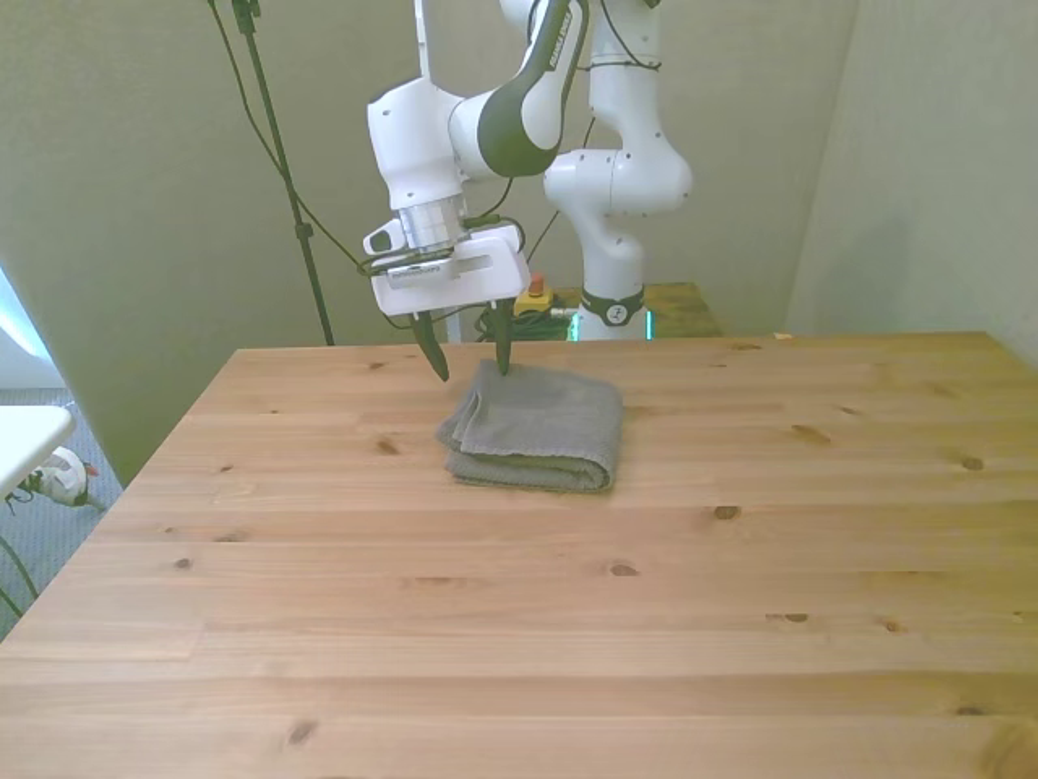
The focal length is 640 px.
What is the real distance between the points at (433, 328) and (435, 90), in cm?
27.9
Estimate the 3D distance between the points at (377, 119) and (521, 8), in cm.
24.4
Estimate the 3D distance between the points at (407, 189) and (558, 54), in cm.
22.6
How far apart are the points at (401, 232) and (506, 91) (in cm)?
19.1
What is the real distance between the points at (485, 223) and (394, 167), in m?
0.115
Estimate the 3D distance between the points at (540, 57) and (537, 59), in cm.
0.5
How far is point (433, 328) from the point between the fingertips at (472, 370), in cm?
7.4
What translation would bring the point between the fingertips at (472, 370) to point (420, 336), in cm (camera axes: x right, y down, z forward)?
-6.6, -4.3, -0.9
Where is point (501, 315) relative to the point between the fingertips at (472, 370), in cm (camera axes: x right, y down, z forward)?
3.9, -6.6, -4.6
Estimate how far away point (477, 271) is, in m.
0.748
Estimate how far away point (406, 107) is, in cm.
67.9
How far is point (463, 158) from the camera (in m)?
0.736
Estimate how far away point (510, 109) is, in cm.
67.1
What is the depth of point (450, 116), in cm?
74.1
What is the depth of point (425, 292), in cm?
78.3
